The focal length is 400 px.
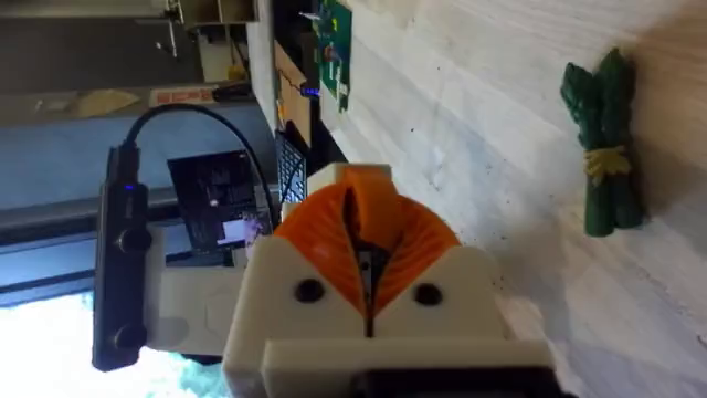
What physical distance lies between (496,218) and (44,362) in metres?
3.713

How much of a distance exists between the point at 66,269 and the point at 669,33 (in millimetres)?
3767

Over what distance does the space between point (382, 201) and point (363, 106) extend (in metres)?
0.457

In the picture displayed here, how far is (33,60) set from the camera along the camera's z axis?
305.5 cm

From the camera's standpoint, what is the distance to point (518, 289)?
1.109 ft

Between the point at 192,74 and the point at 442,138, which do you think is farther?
the point at 192,74

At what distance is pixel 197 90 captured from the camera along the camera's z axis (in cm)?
325.6

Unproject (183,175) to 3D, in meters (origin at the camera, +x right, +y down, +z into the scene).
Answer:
(-0.830, -0.085, 1.925)

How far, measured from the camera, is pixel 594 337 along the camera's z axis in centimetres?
27.2

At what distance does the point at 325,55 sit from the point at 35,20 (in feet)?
11.783

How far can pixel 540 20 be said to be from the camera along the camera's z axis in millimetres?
275

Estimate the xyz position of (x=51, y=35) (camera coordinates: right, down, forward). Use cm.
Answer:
(-238.5, -122.3, 314.0)

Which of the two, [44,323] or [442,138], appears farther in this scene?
[44,323]

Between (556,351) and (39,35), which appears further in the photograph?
(39,35)

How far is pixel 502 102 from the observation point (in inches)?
12.73

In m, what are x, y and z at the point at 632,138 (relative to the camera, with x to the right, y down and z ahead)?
(0.153, -0.030, 0.226)

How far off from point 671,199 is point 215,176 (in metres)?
2.001

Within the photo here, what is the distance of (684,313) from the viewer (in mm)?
214

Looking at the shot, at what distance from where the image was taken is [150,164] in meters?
3.190

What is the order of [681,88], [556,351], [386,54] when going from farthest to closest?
[386,54]
[556,351]
[681,88]

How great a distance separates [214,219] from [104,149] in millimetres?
1526

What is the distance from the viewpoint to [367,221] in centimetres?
17.6

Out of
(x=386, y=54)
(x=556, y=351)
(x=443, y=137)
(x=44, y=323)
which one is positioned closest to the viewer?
(x=556, y=351)
